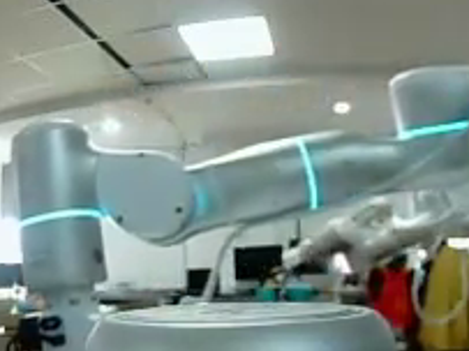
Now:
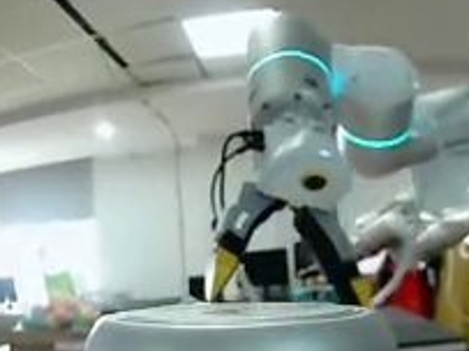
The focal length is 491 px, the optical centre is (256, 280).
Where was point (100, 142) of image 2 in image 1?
[107, 136]
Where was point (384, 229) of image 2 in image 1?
[333, 234]
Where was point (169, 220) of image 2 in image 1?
hidden
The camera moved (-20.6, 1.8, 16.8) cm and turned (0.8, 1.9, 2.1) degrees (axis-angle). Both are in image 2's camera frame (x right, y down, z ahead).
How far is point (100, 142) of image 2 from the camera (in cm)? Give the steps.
Same point in image 1: (107, 136)
Lens distortion: too large to triangulate
Estimated depth ≈ 469.8 cm
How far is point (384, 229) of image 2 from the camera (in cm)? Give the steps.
Same point in image 1: (333, 234)
Lens distortion: small
Corrected for the turn = (333, 234) rotated by (-0.8, -1.9, -2.1) degrees = (315, 239)
Parallax in x = 315 − 384 = -69 px
Pixels from centre = 315 − 256 = 59 px
Depth = (focal length × move right − pixels from centre × move ahead) / parallax = (491 × (-20.6) − 59 × 16.8) / (-69) = (-10114.6 − 991.2) / (-69) = -11105.8 / (-69) = 161.0 cm
